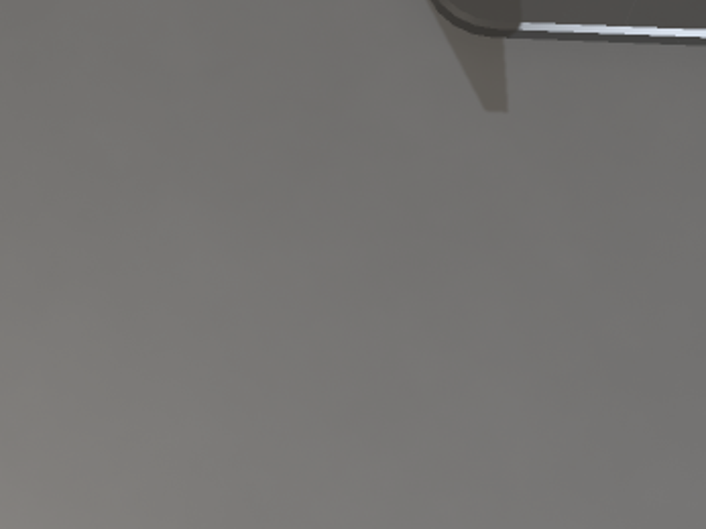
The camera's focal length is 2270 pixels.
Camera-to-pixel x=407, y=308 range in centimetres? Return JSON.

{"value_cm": 81}

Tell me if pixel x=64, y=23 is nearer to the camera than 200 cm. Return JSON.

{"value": true}

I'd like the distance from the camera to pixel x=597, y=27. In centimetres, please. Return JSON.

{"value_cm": 87}

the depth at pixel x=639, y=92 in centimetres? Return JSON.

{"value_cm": 87}

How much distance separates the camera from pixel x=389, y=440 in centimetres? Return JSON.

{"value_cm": 79}

